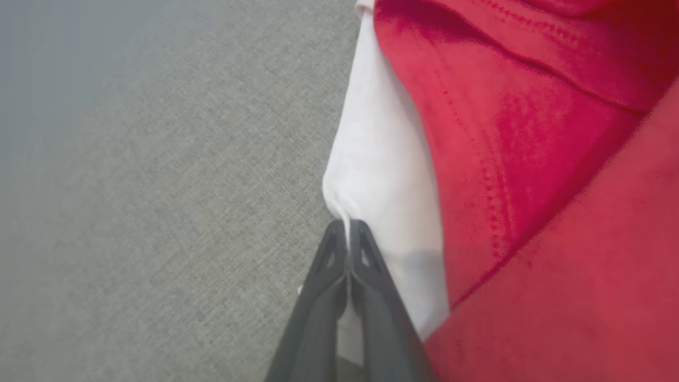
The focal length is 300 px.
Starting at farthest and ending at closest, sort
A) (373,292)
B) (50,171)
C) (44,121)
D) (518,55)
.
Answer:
(44,121), (50,171), (518,55), (373,292)

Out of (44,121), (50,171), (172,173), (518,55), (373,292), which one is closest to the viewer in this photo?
(373,292)

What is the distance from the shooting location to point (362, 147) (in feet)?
0.350

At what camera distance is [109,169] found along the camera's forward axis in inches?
5.42

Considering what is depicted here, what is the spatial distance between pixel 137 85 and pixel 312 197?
12.7cm

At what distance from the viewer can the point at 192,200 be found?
0.116 meters

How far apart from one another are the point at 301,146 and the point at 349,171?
0.87 inches

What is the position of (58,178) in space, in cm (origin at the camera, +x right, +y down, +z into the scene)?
(-13.9, -0.6, 14.7)

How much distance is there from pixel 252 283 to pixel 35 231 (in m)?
0.120

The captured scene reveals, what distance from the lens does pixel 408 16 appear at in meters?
0.114

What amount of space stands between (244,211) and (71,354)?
0.268ft

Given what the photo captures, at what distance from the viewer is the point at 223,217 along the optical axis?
109 millimetres

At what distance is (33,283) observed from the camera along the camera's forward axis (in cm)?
12.2

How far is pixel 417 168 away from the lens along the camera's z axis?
3.94 inches

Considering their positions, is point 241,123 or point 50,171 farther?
point 50,171

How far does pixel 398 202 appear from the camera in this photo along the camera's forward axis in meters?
0.098

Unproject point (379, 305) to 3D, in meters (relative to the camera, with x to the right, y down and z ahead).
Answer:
(0.009, 0.027, 0.067)

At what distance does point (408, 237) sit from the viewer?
0.092 m

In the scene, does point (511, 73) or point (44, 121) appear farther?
point (44, 121)

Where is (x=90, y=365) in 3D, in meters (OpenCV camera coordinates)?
(-0.087, 0.061, 0.099)

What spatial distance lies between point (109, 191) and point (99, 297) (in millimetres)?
46

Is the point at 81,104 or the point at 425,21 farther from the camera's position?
the point at 81,104
